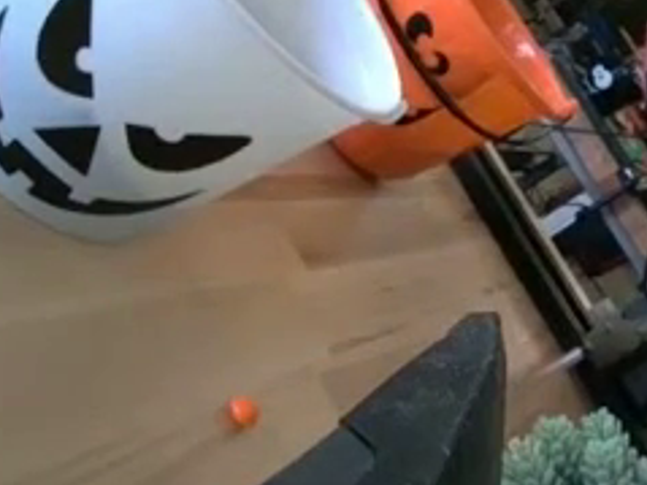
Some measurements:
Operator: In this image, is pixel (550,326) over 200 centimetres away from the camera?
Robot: No
